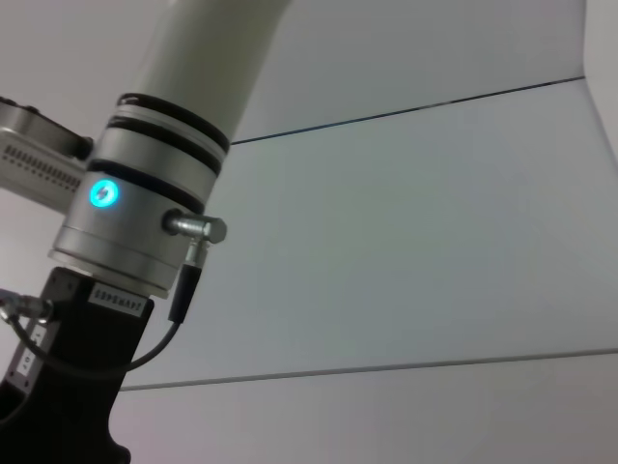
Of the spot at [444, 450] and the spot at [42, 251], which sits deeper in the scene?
The spot at [42, 251]
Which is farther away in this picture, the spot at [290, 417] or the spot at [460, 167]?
The spot at [460, 167]
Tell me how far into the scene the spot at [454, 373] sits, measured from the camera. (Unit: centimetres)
51.9 cm
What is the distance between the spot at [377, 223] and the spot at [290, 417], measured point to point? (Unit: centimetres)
22.1 cm
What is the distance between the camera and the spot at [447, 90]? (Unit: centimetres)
66.5 cm
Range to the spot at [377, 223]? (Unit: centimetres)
62.9 cm
